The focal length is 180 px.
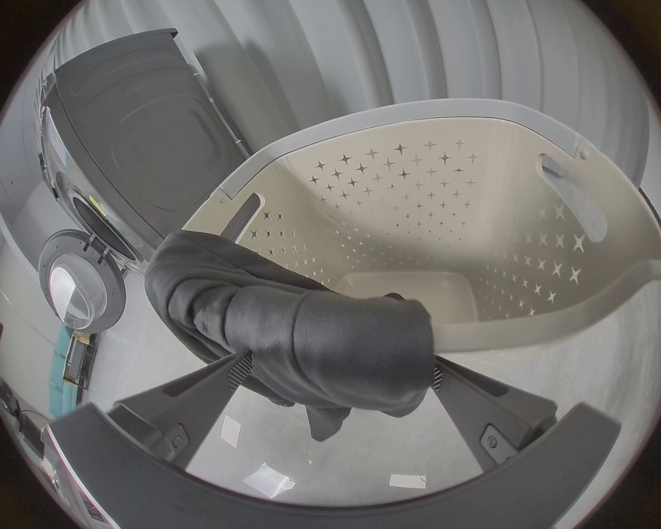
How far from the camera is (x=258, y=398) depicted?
0.354m

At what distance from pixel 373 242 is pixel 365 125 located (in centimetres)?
22.9

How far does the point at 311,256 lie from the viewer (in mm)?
364

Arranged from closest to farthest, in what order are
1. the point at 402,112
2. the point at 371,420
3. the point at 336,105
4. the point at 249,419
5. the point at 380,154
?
the point at 402,112 < the point at 380,154 < the point at 371,420 < the point at 249,419 < the point at 336,105

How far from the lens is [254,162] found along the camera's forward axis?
23.1 centimetres

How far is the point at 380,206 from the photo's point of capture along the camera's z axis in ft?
0.975

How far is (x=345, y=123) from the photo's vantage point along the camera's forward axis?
205 mm

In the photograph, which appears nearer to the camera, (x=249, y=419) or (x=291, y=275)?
(x=291, y=275)

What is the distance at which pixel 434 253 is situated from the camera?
0.349 metres

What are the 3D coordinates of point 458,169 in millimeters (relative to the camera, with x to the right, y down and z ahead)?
(180, -134, 204)

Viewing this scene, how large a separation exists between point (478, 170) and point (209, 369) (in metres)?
0.343

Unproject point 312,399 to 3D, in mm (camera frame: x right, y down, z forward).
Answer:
(-14, 98, 110)

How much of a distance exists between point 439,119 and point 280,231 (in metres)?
0.283

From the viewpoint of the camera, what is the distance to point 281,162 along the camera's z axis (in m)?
0.255

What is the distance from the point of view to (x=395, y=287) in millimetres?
418

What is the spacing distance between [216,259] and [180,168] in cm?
33.6

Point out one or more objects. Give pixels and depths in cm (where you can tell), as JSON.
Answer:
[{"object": "basket", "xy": [413, 117], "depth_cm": 17.6}, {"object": "garment", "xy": [296, 331]}]

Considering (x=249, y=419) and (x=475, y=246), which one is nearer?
(x=475, y=246)
